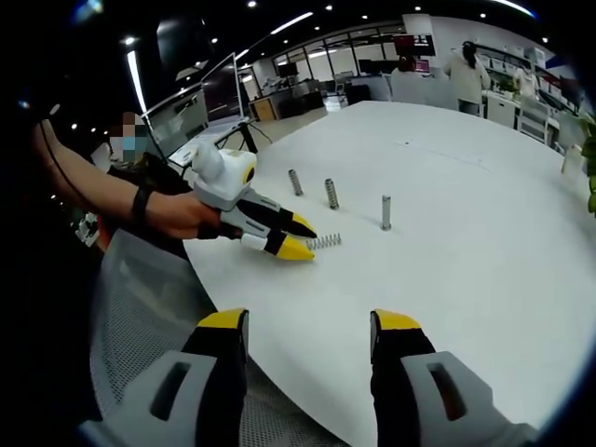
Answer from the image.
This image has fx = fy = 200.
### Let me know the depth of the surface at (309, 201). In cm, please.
Roughly 38.5 cm

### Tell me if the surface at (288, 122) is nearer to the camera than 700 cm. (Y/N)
Y

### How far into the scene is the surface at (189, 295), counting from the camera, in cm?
Roughly 30.3 cm

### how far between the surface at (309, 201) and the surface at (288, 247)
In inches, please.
Roughly 6.1 in

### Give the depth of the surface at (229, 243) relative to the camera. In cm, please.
Roughly 36.0 cm

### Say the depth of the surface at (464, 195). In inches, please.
Roughly 11.1 in

